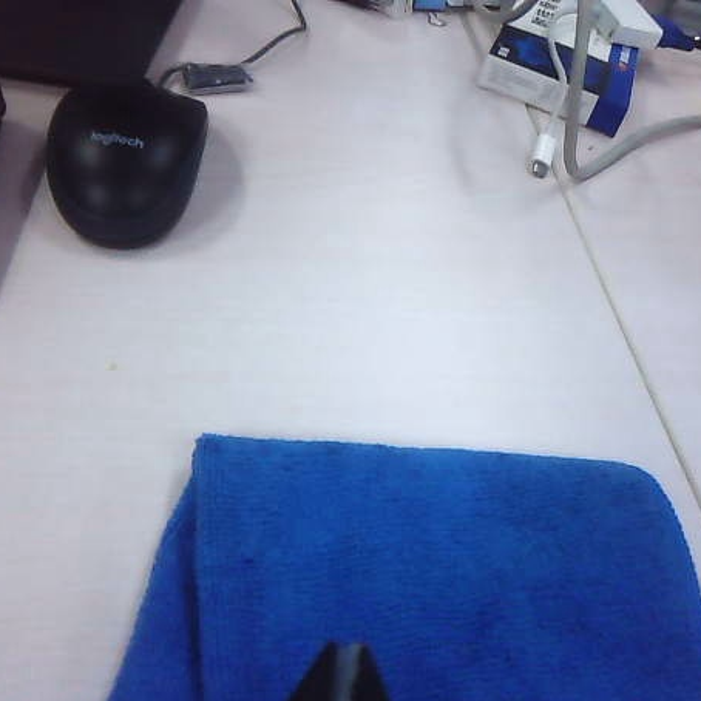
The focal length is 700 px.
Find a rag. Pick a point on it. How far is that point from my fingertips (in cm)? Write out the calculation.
Where the fingertips would meet: pixel (346, 653), depth ≈ 9.5 cm
Rag: pixel (431, 585), depth ≈ 20.9 cm
Forward = object depth - fingertip depth = 20.9 - 9.5 = 11.4 cm
Right of the fingertips ≈ 1.4 cm
Down from the fingertips ≈ 2.6 cm
Distance = √(forward² + right² + down²) = √(11.4² + 1.4² + 2.6²) = 11.8 cm
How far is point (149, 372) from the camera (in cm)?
25.8
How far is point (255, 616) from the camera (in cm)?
19.2
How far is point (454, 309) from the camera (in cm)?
31.9
